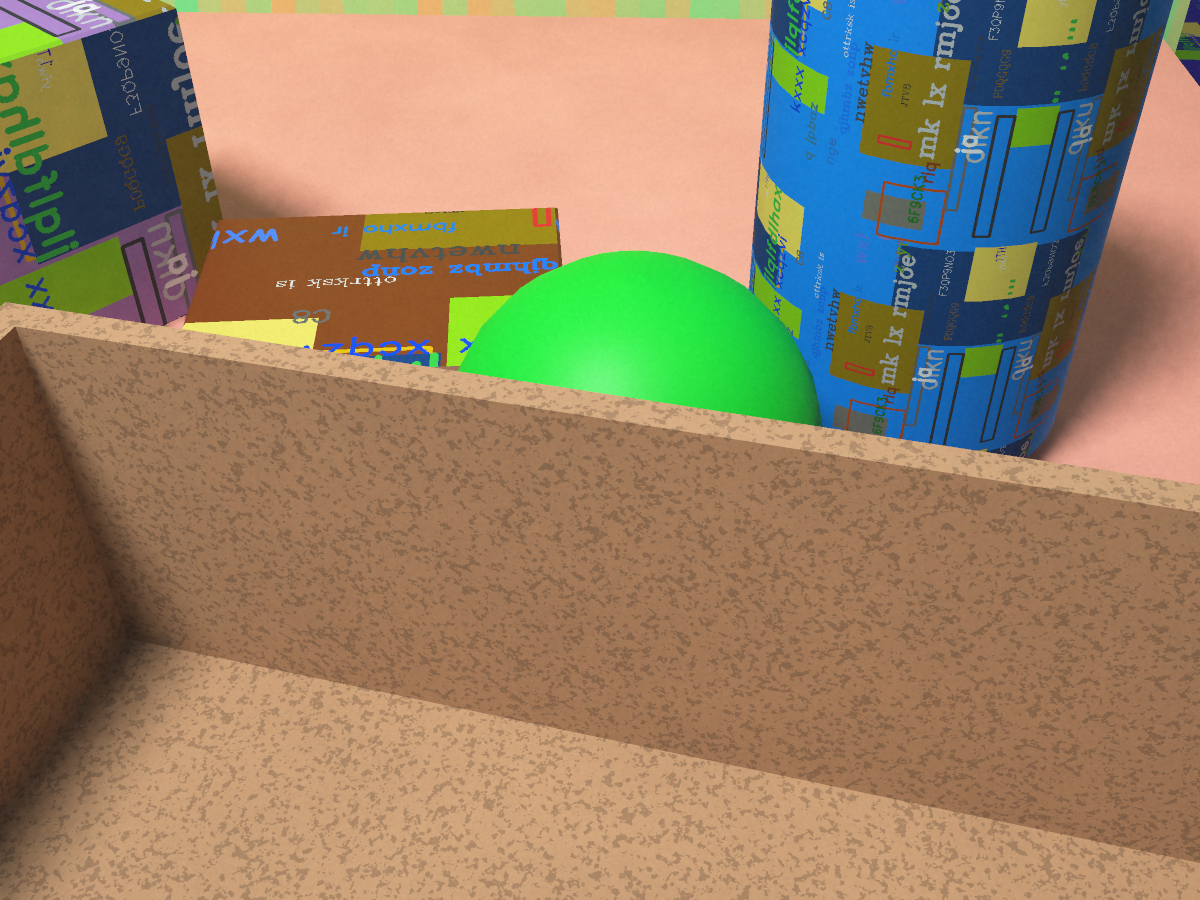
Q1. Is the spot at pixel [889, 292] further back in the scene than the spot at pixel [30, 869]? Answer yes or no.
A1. yes

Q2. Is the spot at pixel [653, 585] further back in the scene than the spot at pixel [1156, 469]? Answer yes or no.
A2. no

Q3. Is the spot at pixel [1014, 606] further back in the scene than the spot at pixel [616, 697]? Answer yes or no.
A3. no

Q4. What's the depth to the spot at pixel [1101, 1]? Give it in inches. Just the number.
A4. 8.2

